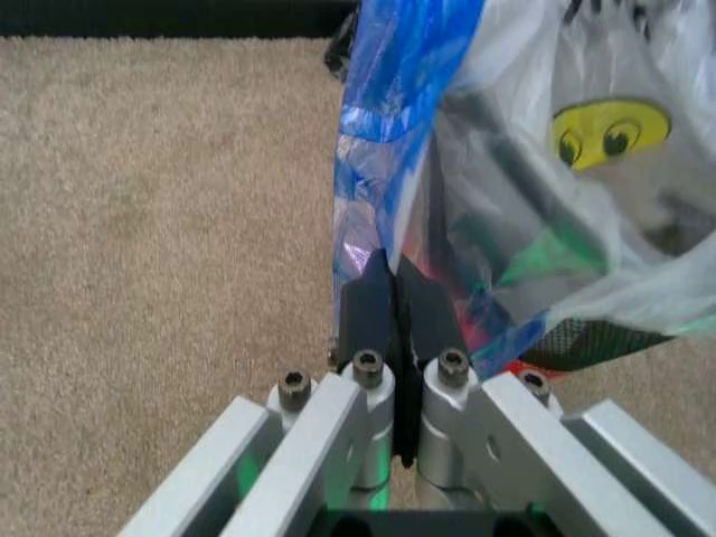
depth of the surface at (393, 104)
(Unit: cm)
13.9 cm
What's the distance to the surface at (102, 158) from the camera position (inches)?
15.6 in
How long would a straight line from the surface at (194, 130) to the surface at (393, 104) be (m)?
0.367 m
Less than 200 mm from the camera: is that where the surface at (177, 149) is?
no
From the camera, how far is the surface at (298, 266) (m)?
0.400 m
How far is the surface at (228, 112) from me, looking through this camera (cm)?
45.1 cm
